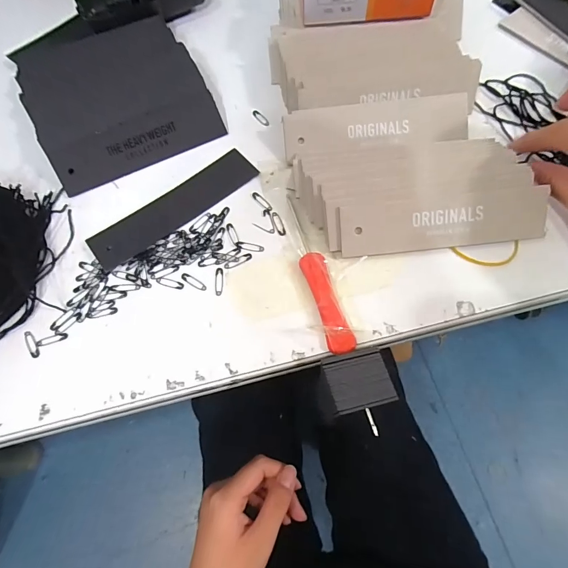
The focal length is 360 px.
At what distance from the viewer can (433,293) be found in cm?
21.9

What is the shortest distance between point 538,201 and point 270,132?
0.612ft

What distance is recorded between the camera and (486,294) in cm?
21.6

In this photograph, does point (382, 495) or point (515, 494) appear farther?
point (515, 494)

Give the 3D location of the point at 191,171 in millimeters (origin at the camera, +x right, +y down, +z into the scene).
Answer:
(-68, -83, 264)

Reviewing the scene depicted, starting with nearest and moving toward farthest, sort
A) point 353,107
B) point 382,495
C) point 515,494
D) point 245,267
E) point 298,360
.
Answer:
point 298,360 < point 245,267 < point 353,107 < point 382,495 < point 515,494

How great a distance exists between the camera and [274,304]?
21.8cm

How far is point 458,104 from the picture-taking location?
0.259 meters

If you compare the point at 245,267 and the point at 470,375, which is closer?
the point at 245,267

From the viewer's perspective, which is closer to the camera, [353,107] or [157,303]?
[157,303]

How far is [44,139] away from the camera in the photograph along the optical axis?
0.824 feet

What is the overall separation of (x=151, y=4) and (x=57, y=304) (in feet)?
0.887

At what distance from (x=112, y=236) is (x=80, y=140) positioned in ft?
0.263

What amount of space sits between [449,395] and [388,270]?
2.690 ft

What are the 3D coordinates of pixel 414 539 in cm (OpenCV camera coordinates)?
(15.4, 30.2, 41.8)

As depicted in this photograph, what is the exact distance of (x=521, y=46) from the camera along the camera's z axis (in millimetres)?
303

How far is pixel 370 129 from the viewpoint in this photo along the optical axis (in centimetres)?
25.8

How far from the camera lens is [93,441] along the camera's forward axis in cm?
83.1

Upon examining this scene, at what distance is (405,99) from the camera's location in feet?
0.858

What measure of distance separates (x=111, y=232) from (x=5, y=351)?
0.315 feet

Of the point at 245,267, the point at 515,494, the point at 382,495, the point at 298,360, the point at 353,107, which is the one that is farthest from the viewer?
the point at 515,494

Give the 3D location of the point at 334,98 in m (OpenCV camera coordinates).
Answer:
(0.036, -0.132, 0.259)

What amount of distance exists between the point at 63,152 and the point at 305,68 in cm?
18.3
